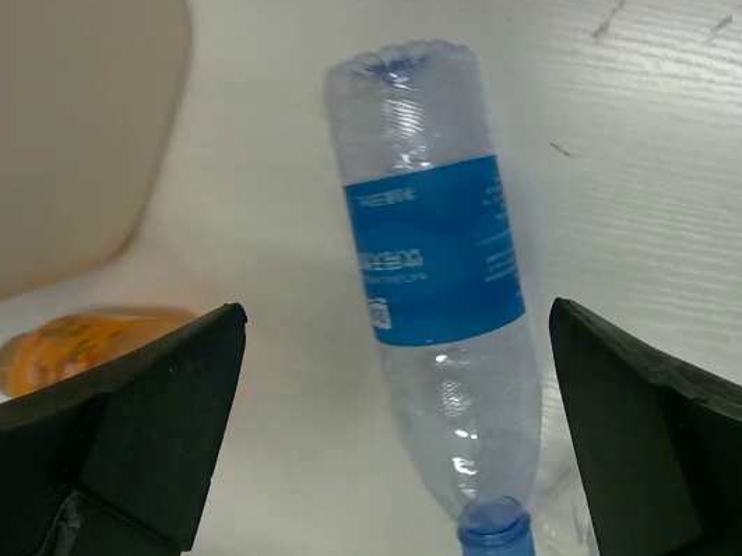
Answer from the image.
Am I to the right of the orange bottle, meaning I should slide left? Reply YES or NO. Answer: YES
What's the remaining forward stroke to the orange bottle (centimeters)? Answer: Roughly 5.0 centimeters ahead of the tips.
